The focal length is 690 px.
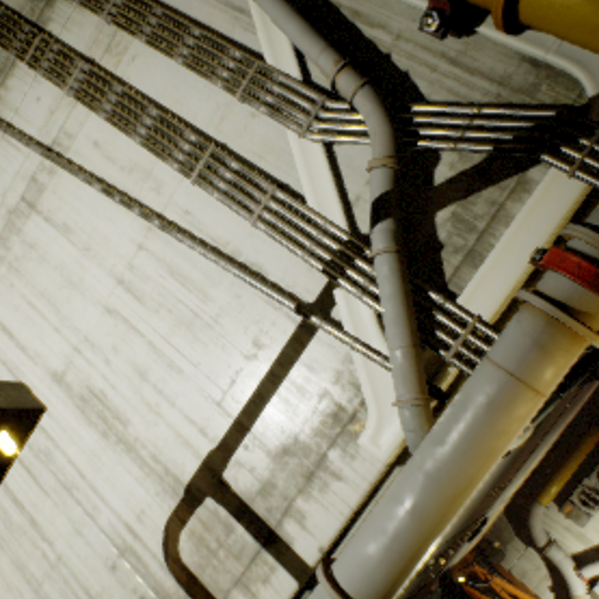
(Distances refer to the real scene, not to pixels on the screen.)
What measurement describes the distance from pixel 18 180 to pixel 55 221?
84 centimetres

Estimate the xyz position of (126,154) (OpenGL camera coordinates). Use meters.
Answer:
(-1.87, 1.56, -7.30)

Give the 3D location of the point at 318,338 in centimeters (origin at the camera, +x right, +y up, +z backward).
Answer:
(15, -34, -610)

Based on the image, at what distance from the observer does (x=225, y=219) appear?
6.67m

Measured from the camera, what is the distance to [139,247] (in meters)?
7.04

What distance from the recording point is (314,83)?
6488 mm

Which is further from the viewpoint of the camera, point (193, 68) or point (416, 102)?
point (193, 68)

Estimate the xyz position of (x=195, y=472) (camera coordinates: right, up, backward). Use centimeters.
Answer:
(-98, -161, -640)

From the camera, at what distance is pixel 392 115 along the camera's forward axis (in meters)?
5.78

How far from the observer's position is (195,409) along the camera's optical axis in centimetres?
650

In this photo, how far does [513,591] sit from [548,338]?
1861cm

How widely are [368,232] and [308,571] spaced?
292 cm

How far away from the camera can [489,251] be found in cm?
563

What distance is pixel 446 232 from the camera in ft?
19.0

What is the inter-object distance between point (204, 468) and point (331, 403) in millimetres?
1399

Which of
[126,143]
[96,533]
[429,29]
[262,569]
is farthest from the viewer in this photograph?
[126,143]

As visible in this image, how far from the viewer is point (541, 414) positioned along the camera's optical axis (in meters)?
9.57

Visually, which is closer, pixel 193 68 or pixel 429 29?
pixel 429 29

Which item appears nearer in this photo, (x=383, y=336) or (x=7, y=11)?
(x=383, y=336)

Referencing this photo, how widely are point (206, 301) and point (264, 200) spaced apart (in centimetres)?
113

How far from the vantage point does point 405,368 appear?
5363 mm

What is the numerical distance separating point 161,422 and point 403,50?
4.09 m

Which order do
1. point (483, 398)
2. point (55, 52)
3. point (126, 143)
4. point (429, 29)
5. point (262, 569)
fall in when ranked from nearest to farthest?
point (483, 398), point (429, 29), point (262, 569), point (126, 143), point (55, 52)
